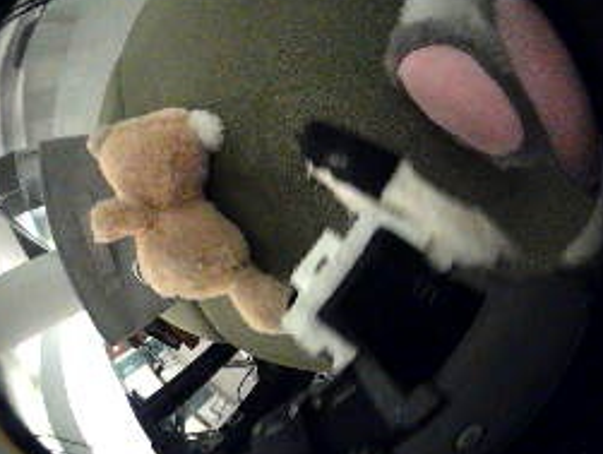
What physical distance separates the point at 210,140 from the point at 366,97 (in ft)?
0.310

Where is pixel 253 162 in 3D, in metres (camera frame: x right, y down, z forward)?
(-0.032, -0.044, 0.115)

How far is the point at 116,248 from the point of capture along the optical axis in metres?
0.187

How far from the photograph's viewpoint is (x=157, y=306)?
251mm

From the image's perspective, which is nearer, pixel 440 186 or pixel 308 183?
pixel 440 186

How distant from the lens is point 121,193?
0.221 ft

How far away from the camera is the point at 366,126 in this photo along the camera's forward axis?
0.081 m

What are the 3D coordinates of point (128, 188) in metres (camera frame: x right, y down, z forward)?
(-0.090, -0.018, 0.067)

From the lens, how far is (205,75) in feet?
0.325

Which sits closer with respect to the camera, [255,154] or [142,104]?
[255,154]

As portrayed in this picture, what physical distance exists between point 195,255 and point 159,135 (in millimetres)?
70

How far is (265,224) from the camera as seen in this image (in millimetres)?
132

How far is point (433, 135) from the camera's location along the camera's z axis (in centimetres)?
7.0

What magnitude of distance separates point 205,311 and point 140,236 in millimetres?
243

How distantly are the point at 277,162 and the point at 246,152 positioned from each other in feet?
0.085

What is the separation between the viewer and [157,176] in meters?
0.075

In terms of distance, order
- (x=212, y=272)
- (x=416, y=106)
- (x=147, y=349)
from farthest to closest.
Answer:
(x=147, y=349) → (x=212, y=272) → (x=416, y=106)

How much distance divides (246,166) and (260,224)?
4.4cm

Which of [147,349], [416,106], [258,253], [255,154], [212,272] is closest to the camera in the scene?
[416,106]

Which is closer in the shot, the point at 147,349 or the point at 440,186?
the point at 440,186

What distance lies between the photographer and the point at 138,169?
0.219 ft

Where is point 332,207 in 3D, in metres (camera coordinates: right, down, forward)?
(0.018, -0.011, 0.105)

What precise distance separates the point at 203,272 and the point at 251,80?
12.1cm
